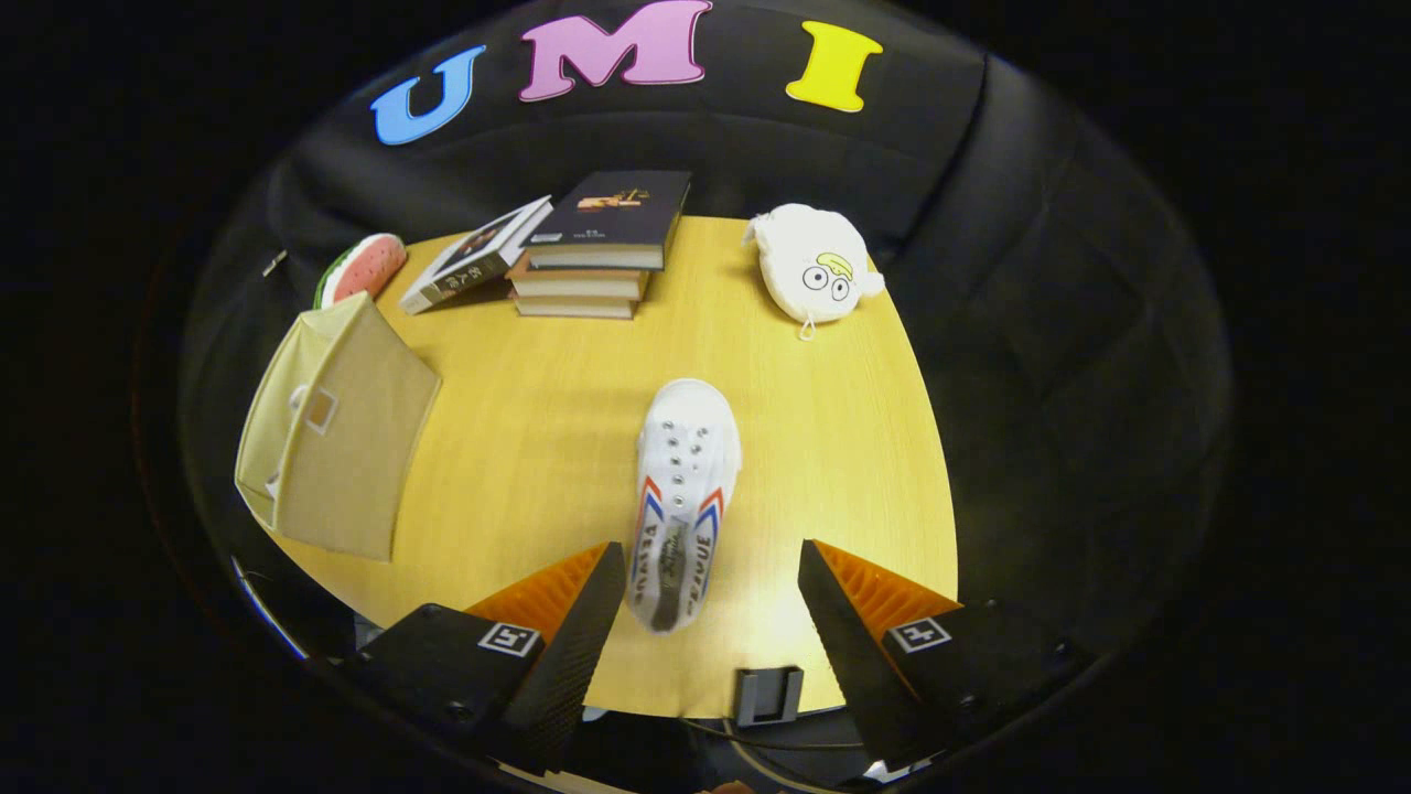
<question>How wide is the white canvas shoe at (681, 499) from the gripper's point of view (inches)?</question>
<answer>2.6 inches</answer>
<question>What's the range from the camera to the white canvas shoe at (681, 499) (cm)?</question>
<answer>27.1 centimetres</answer>
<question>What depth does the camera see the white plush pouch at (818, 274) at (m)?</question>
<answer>0.383 metres</answer>
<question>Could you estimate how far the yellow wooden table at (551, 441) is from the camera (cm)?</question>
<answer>34.2 centimetres</answer>
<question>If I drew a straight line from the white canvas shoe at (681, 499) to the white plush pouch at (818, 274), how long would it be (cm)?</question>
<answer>32.0 centimetres</answer>
